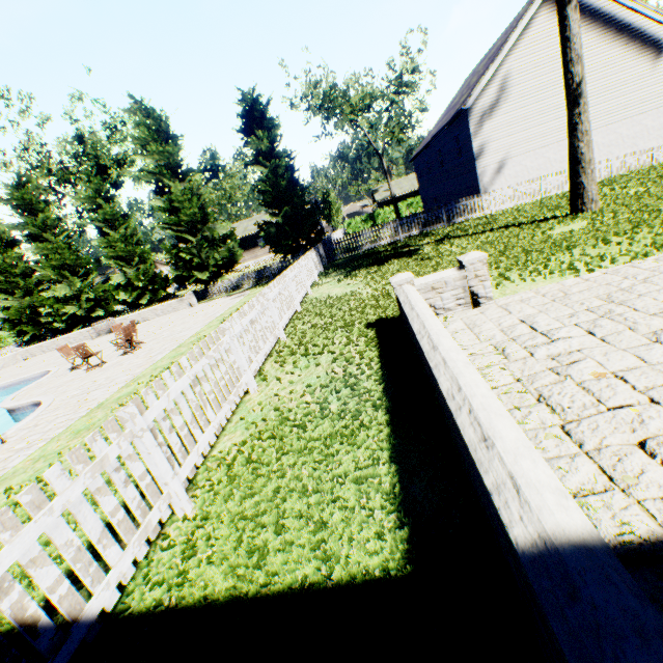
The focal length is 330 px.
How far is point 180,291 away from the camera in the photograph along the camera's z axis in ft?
171

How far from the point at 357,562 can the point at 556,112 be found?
24.6m

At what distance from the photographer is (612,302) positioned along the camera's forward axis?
496 cm

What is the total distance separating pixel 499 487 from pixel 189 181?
27.6 meters

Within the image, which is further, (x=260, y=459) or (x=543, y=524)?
(x=260, y=459)

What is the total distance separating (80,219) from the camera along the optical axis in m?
35.3

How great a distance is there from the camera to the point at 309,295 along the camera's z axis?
13567 mm

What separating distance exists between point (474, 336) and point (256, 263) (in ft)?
156

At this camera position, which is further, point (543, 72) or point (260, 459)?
point (543, 72)

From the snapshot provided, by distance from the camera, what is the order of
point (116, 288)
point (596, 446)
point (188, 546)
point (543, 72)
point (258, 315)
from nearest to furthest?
point (596, 446) → point (188, 546) → point (258, 315) → point (543, 72) → point (116, 288)

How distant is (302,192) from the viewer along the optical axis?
82.5ft

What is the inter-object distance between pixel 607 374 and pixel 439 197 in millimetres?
30436

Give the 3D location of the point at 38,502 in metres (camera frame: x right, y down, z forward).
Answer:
(-2.11, 1.23, 2.39)

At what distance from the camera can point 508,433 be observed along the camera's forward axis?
2.10 meters

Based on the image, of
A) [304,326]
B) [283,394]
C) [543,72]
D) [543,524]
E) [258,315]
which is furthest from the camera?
[543,72]

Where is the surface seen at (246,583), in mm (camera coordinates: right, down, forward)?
(-668, 1979, 2603)

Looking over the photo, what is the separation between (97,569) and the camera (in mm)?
2651

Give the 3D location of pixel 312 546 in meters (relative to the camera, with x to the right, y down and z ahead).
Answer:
(-0.15, 1.76, 2.72)

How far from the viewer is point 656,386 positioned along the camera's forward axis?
317cm

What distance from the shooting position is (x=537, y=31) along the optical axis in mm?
17483

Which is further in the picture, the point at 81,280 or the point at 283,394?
the point at 81,280

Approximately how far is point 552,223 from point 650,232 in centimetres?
448

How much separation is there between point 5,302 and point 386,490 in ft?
113
